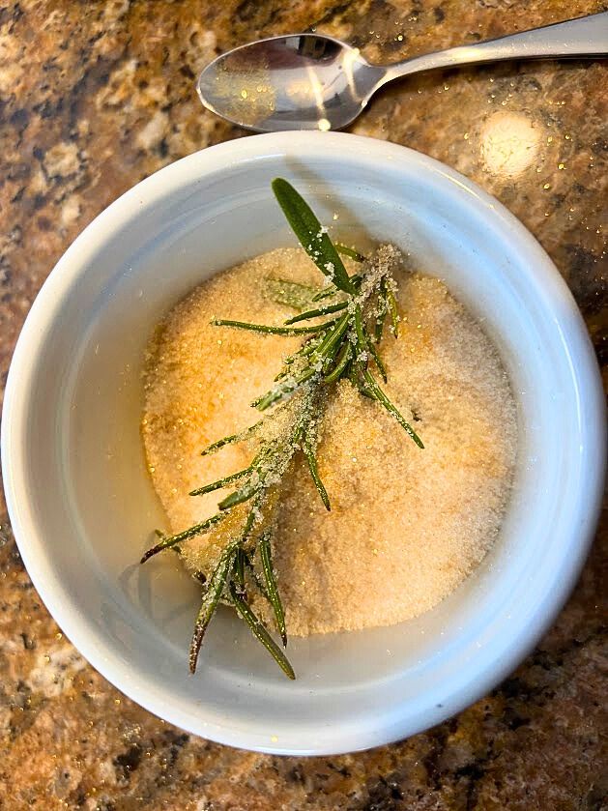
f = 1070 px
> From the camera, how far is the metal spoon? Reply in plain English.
About 23.1cm.
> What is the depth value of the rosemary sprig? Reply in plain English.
21.4cm from the camera.
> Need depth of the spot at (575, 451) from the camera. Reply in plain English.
Close to 19.9cm.
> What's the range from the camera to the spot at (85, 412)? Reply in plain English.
I'd estimate 21.9cm.
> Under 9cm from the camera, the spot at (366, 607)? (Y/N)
N
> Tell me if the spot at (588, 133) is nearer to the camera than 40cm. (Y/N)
Y
